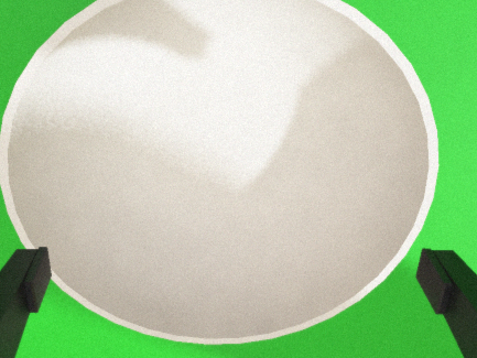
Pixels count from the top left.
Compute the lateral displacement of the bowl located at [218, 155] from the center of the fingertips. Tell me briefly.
Around 0.2 cm left.
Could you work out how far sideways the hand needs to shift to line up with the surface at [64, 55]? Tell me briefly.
Best guess: 5.3 cm left.
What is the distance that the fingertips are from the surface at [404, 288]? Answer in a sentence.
The surface at [404, 288] is 13.7 cm away.
